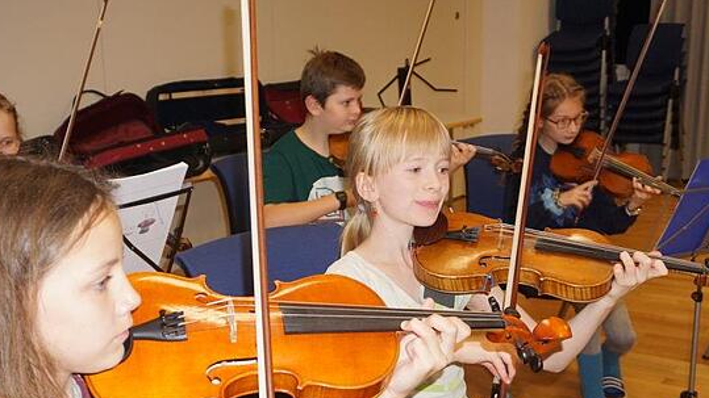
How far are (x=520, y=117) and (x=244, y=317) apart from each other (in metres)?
5.74

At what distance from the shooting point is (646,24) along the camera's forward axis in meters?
6.83

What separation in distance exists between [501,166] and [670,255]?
81 centimetres

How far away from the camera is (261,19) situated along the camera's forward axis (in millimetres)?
4698

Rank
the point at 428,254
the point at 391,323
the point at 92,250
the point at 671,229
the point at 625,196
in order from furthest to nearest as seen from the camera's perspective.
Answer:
the point at 625,196 > the point at 671,229 > the point at 428,254 > the point at 391,323 > the point at 92,250

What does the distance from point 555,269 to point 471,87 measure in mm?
5067

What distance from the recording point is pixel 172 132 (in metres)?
3.60

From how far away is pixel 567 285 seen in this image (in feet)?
6.07

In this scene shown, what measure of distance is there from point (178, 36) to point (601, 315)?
3003 mm

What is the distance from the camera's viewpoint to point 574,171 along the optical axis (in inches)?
117

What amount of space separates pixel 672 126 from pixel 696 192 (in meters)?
4.62

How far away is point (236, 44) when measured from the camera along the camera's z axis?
4.49m

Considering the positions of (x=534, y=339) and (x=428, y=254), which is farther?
(x=428, y=254)

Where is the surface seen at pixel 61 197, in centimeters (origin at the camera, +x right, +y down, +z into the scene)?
(-32, 0, 85)

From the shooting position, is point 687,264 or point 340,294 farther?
point 687,264

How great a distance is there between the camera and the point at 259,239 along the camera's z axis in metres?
0.94

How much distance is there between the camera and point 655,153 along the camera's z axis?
7030 millimetres

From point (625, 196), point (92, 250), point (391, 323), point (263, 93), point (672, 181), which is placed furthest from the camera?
point (672, 181)

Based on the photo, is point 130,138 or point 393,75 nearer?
point 130,138

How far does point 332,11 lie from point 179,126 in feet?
5.78

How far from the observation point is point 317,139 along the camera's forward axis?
2.86 metres

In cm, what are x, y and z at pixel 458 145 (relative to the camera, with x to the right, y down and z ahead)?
(38, -20, 300)

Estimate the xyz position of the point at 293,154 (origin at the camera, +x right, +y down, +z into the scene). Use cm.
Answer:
(-21, -16, 279)
